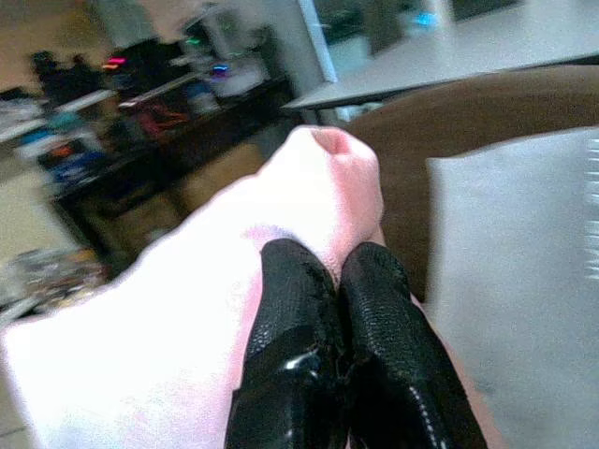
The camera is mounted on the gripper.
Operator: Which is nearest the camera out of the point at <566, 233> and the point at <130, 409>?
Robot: The point at <130, 409>
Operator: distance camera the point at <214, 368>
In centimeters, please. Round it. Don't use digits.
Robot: Nine centimetres
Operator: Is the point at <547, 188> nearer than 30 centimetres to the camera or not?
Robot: No
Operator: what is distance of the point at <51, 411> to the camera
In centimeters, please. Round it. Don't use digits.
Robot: Eleven centimetres
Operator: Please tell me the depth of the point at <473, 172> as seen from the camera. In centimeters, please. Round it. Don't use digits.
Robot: Fifty-one centimetres
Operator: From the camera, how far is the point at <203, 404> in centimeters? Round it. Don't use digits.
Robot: Nine centimetres
